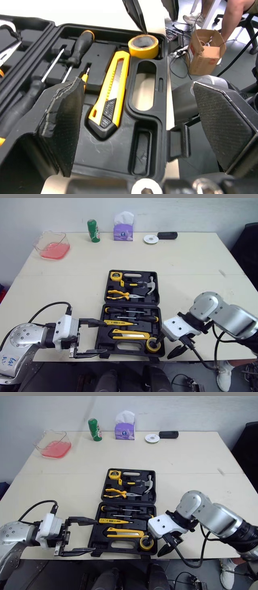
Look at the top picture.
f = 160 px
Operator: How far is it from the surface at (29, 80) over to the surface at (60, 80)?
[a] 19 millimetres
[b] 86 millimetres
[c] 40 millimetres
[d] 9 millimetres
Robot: c
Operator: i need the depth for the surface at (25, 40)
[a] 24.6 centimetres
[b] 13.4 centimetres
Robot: a
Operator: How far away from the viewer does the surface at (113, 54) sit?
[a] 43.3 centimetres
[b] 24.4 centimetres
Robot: b
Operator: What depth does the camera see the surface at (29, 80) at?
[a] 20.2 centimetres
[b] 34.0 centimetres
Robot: a
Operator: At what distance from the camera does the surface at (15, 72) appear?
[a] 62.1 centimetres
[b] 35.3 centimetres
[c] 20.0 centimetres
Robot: c
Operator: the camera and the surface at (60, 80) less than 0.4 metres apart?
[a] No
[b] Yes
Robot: b
